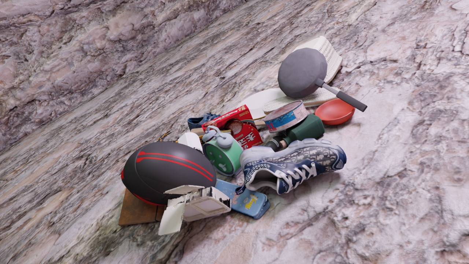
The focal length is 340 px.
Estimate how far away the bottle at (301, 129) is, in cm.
98.0
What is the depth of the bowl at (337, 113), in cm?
102.0
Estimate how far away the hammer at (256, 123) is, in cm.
115.5
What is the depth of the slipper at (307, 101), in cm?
113.2
